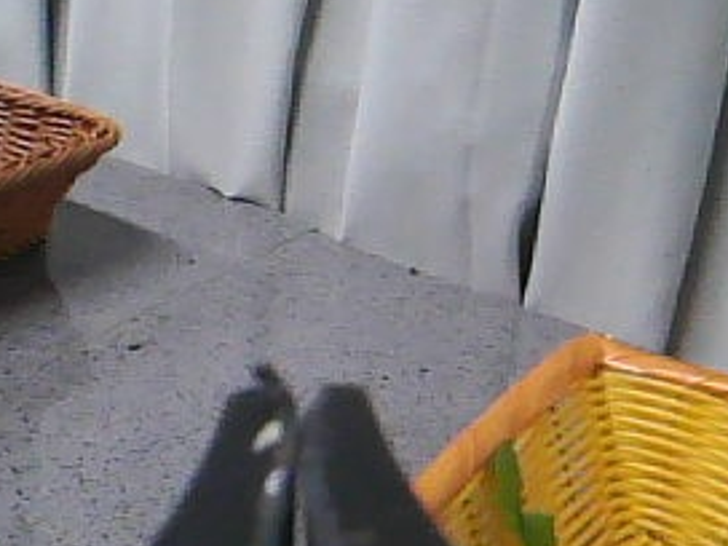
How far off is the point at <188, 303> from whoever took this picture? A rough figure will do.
660 millimeters
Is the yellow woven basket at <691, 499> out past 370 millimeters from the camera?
Yes
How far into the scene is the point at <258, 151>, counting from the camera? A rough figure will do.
783 millimeters
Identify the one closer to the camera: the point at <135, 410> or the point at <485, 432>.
The point at <485, 432>
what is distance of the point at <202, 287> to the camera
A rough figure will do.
678 millimeters
